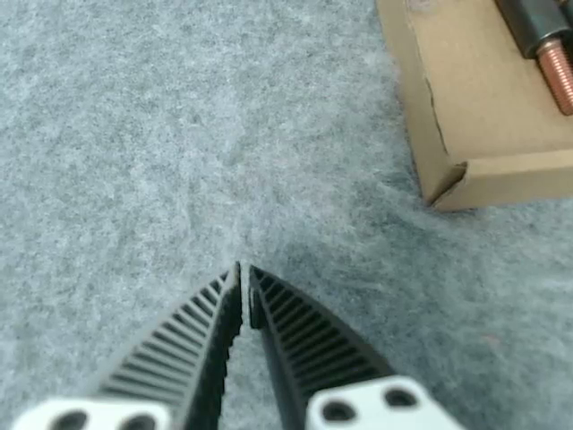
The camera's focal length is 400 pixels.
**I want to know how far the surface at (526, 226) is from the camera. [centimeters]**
~14.2 centimeters

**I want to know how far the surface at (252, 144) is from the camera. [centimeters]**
~16.6 centimeters

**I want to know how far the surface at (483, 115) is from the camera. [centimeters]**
~15.8 centimeters

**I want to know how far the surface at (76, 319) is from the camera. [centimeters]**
~15.6 centimeters

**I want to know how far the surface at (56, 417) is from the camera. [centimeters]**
~6.7 centimeters

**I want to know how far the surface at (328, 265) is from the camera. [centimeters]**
~14.8 centimeters

